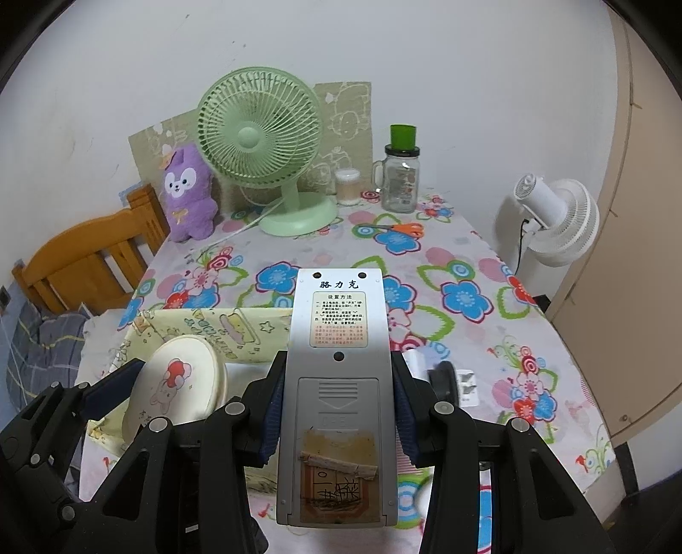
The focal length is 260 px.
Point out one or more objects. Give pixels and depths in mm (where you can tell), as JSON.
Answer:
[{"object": "purple plush", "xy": [187, 191], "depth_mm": 461}, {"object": "wooden chair", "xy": [85, 255]}, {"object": "white fan", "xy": [558, 220], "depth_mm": 520}, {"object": "box", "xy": [205, 323], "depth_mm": 237}, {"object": "green desk fan", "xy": [260, 145], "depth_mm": 333}, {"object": "grey remote control", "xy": [339, 366], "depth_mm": 101}]

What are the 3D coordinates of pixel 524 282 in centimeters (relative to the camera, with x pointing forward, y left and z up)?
(101.0, -87.7, 4.2)

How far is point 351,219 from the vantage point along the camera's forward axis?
523 millimetres

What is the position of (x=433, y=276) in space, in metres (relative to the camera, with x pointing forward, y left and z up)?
(0.385, -0.146, 0.024)

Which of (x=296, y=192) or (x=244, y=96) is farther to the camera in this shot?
(x=296, y=192)

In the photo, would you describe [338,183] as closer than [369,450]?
No

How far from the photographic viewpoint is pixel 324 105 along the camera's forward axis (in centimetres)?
47.3

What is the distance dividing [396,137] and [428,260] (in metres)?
0.246

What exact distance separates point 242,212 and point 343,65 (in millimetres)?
425

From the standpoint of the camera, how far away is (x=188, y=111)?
412mm

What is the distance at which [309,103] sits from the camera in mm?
305

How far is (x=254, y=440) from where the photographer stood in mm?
67

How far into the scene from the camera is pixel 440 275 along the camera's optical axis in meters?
0.386

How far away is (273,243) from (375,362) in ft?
1.377

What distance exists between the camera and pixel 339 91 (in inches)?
17.85

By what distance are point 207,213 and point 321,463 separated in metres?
0.558

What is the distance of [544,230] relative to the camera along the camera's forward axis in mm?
570

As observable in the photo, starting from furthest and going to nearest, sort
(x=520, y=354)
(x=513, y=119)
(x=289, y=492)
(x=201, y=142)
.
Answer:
1. (x=513, y=119)
2. (x=201, y=142)
3. (x=520, y=354)
4. (x=289, y=492)
